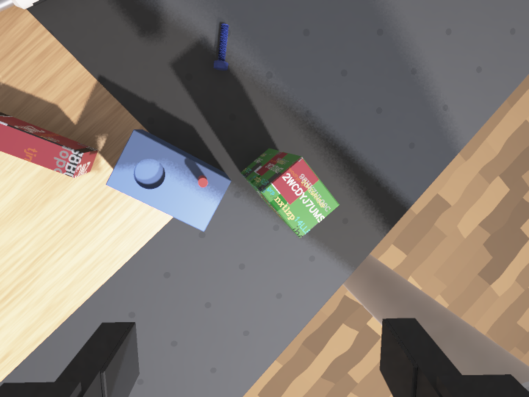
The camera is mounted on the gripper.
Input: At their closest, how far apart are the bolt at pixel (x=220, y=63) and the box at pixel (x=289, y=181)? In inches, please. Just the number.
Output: 2.8
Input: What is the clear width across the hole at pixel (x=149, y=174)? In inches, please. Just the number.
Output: 0.8
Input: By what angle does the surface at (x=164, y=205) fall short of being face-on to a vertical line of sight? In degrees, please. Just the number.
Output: 0
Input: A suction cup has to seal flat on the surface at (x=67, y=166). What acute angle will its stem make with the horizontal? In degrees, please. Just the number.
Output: 90
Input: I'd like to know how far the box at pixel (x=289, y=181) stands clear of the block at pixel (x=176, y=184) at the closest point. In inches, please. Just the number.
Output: 0.5
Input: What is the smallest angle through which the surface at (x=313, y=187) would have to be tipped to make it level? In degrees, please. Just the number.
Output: 0
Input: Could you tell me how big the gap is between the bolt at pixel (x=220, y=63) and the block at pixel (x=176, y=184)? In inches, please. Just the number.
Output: 2.7
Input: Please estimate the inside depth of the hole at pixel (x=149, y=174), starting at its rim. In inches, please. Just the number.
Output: 0.3
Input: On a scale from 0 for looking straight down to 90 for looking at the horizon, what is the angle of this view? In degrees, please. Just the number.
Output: 15
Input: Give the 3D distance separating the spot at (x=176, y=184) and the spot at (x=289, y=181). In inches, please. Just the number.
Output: 3.3
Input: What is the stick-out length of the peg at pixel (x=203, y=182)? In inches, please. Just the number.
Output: 0.6
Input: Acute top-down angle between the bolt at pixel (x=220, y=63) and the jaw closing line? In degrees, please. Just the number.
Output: 82
